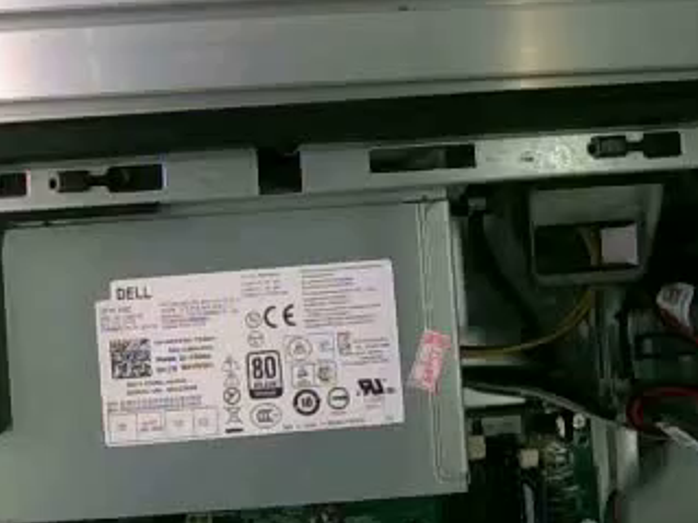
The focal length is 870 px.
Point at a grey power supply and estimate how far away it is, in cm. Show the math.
Pixel: (208, 357)
Edges: (10, 372), (447, 340)
Apparent size = sqrt((447 - 10)**2 + (372 - 340)**2) = 438 px
True size ~ 11.2 cm
Depth = focal length * true size / apparent size = 870 * 11.2 / 438 = 22.2 cm
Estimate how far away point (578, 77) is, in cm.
38.6
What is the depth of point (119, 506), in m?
0.22
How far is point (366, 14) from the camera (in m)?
0.39
